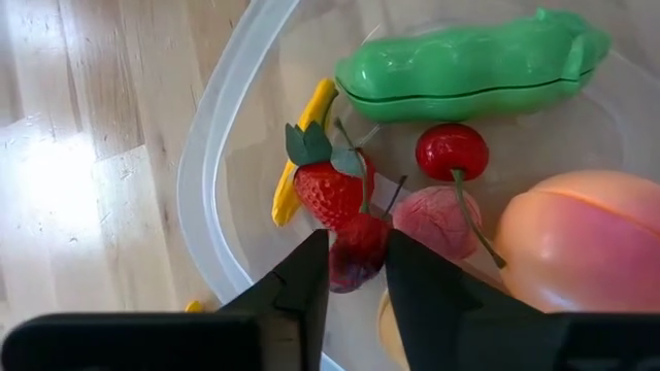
If a spotlight crossed the photo starting at the left edge, would it light the red cherry near <452, 148> after or before lighting the centre? after
Which side of centre would the red cherry near <452, 148> appear on in a copy of this photo wrongly mirrored left-to-right once, right or left? left
